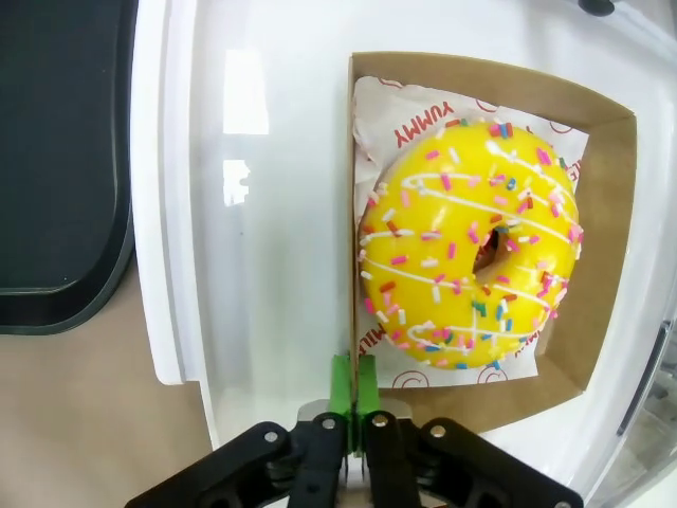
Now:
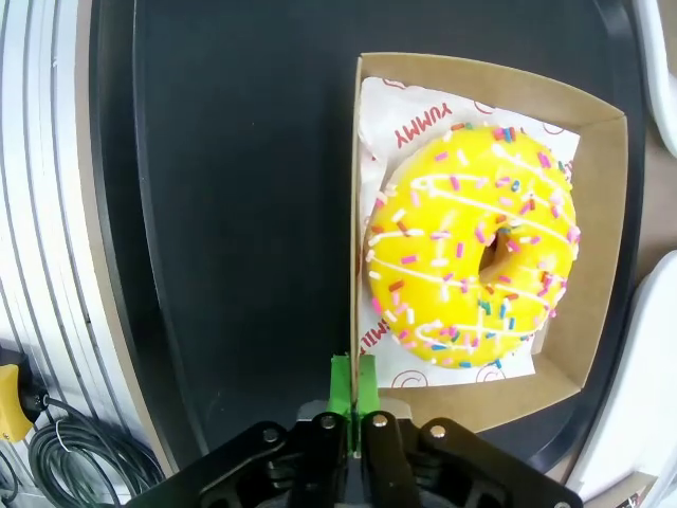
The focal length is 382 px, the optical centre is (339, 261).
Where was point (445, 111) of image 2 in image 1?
moved
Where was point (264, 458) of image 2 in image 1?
on the gripper
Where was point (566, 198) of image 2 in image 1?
moved
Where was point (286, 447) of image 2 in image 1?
on the gripper
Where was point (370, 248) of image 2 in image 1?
moved
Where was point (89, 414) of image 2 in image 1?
out of view
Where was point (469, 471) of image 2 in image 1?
on the gripper
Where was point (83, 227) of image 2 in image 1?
out of view
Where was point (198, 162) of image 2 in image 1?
out of view
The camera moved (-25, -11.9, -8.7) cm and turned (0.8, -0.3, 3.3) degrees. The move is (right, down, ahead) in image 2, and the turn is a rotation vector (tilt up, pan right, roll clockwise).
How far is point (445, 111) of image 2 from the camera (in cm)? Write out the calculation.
Match in image 1: it moved, so can't triangulate
Depth by eye ~ 12.9 cm
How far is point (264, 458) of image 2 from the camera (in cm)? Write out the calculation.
Match in image 1: it moves with the camera, so can't triangulate
Depth by eye ~ 8.9 cm
